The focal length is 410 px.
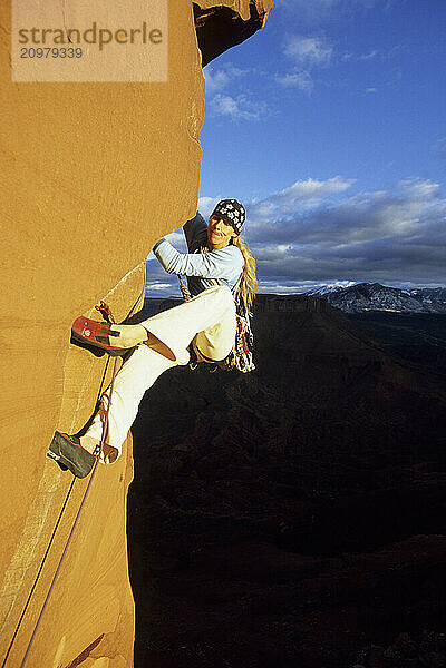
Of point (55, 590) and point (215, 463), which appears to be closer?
point (55, 590)

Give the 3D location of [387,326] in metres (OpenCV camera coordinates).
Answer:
(29.06, -1.28, 73.06)

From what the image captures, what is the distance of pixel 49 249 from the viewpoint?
1849 mm

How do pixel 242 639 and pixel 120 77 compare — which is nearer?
pixel 120 77

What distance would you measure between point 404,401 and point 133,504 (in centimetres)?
1668

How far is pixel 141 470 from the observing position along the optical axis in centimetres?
1383

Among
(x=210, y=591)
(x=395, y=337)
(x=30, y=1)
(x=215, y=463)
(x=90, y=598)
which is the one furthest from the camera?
(x=395, y=337)

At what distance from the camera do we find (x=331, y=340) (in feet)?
96.7

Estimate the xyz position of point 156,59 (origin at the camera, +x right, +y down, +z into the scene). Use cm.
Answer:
(-38, -159, 240)

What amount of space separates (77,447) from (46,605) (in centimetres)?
91

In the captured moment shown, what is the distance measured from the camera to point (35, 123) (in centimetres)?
170

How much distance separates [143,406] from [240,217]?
65.2ft

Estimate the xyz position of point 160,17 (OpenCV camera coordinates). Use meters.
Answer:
(-0.36, -1.80, 2.35)

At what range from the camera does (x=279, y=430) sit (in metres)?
19.1

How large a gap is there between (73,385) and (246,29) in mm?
3870

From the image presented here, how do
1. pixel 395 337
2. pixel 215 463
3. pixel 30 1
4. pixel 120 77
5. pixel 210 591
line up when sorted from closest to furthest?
pixel 30 1, pixel 120 77, pixel 210 591, pixel 215 463, pixel 395 337

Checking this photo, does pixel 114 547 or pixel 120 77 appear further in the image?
pixel 114 547

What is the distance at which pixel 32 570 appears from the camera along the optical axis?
216 centimetres

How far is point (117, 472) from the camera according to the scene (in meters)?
3.52

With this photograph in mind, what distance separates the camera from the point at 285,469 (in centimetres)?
1464

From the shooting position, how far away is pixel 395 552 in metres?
7.18

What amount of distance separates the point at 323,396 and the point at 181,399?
27.7 feet

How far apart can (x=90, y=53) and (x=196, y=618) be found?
6.92 meters
